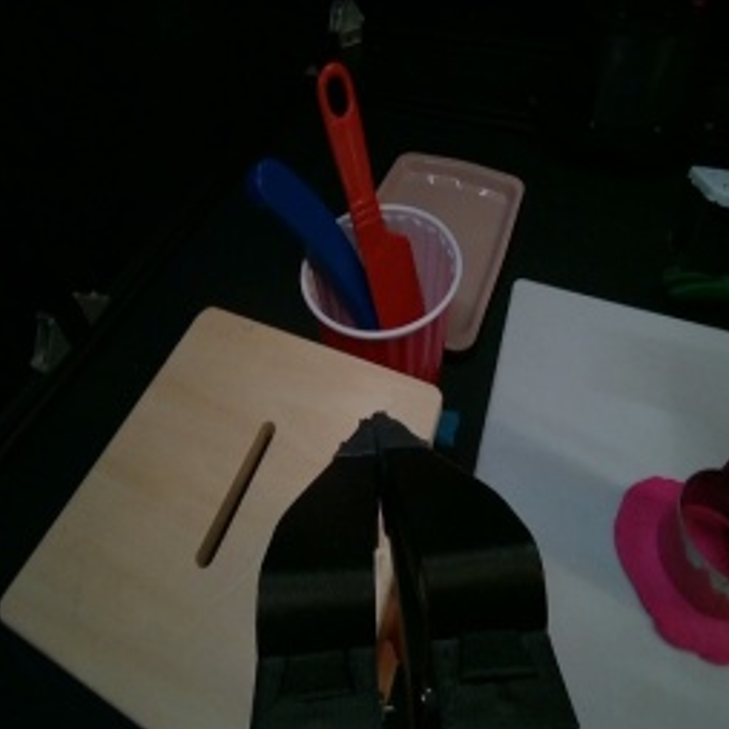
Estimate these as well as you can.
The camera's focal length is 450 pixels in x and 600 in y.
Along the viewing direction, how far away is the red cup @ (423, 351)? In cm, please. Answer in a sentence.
The estimated depth of the red cup @ (423, 351) from the camera is 26.3 cm.
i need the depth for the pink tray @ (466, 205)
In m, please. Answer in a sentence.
In this image, the depth of the pink tray @ (466, 205) is roughly 0.488 m.
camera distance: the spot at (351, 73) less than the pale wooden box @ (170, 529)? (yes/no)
No.
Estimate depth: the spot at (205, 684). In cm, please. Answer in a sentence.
The spot at (205, 684) has a depth from the camera of 16.2 cm.
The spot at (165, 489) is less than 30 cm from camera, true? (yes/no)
Yes.
